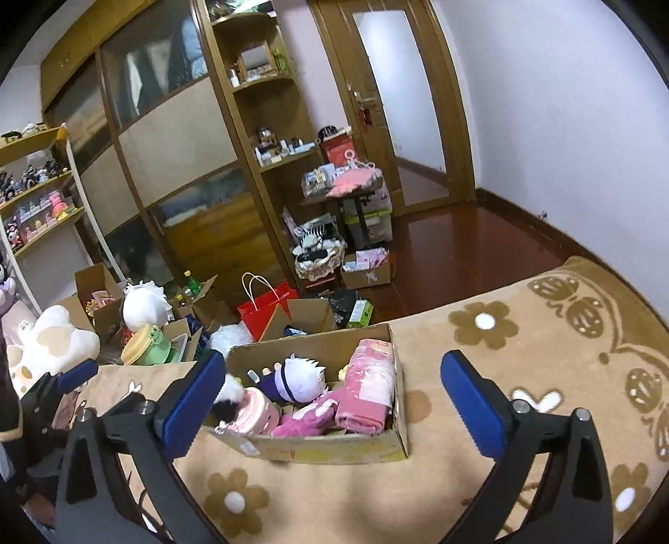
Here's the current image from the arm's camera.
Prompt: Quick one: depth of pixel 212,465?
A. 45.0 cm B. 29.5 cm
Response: B

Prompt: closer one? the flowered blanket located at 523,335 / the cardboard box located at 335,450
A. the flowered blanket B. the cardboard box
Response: B

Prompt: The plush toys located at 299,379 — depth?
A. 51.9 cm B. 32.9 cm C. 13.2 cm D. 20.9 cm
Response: B

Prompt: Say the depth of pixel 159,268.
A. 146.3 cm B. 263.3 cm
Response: A

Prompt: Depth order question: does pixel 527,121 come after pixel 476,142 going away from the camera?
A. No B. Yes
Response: A

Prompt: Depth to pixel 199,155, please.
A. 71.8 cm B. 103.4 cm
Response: B

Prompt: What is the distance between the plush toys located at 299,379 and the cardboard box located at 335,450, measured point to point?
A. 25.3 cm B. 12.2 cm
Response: B

